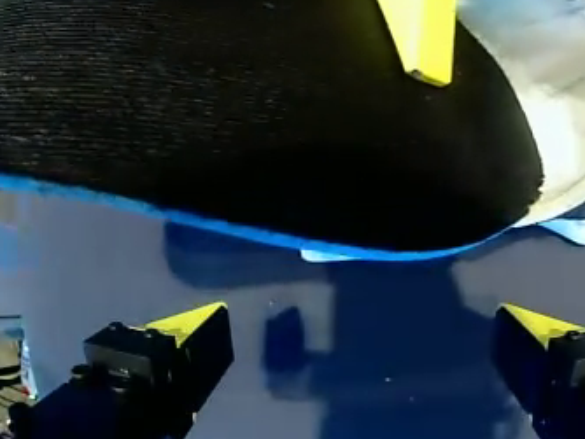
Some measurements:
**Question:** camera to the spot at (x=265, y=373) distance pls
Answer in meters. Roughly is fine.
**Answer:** Maybe 0.20 meters.

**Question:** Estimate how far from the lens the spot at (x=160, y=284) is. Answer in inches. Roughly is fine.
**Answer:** Depth: 9 inches.

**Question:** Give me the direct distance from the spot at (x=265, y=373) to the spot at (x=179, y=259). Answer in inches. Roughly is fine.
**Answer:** Around 3 inches.

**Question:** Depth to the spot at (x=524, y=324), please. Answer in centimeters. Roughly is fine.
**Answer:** I'd say 8 centimeters.

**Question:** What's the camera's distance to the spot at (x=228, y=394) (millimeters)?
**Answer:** Roughly 205 millimeters from the viewpoint.

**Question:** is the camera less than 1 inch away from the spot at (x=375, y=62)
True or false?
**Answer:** False.

